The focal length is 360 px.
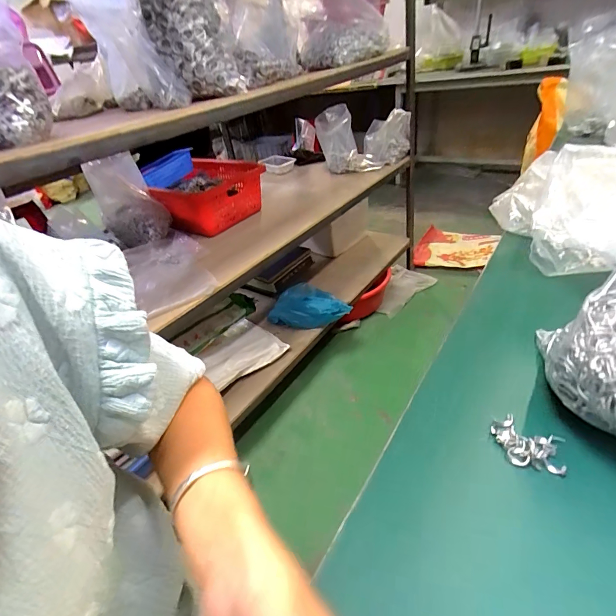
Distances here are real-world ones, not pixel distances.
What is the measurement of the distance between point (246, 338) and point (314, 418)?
1.202ft

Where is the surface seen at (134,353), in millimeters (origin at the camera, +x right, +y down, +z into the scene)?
(-107, 28, 223)

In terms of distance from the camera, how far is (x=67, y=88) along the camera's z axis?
97.9 cm

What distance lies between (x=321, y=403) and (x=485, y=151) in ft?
6.745

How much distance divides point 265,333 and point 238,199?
0.468 m

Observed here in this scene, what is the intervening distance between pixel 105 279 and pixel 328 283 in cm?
135.9

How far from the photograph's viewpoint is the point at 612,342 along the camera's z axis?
0.265 m

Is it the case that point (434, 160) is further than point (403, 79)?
Yes

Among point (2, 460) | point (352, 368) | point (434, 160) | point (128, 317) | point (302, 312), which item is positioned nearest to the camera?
point (2, 460)

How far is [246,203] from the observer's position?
1194mm

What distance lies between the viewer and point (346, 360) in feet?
4.683

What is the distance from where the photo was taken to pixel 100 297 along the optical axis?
210 mm

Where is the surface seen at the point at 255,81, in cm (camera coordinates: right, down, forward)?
(-14.1, -60.6, 96.6)

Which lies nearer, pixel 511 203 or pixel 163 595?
pixel 163 595

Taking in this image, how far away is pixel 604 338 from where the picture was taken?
0.274 m

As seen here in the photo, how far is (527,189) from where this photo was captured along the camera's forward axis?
597 millimetres

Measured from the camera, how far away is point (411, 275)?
1.730 m

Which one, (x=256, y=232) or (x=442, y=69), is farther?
(x=442, y=69)

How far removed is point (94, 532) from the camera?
8.06 inches

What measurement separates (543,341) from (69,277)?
1.433ft

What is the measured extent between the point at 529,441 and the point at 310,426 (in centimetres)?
98.2

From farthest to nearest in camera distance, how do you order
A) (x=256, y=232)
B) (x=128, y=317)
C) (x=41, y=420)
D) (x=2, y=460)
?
1. (x=256, y=232)
2. (x=128, y=317)
3. (x=41, y=420)
4. (x=2, y=460)

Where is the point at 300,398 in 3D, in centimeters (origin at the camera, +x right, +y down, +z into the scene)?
(-2.6, 32.3, 129.5)
